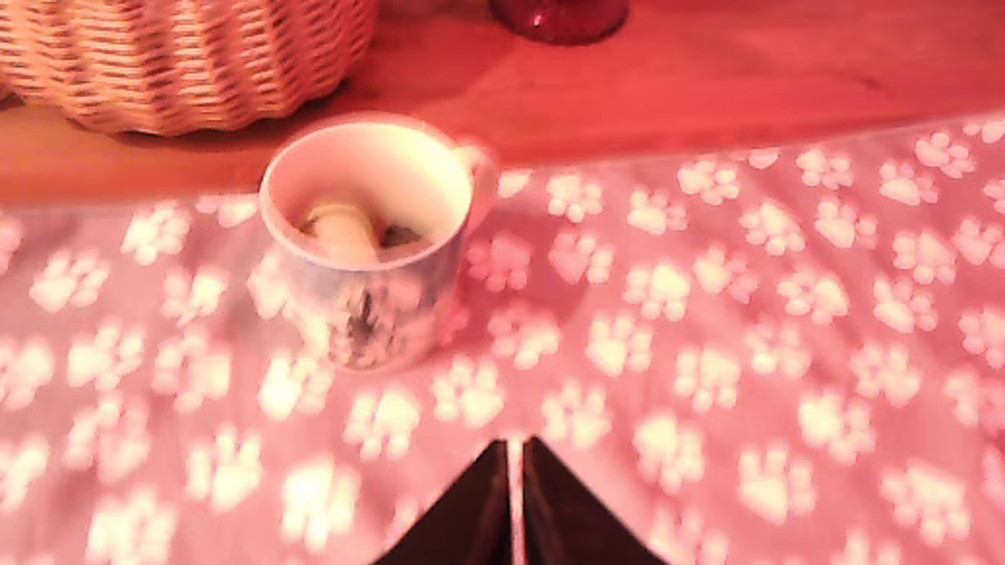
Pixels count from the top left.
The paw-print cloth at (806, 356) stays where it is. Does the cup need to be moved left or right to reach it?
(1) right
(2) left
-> (1)
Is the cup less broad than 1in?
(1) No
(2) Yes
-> (1)
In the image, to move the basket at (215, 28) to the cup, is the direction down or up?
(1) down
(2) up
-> (1)
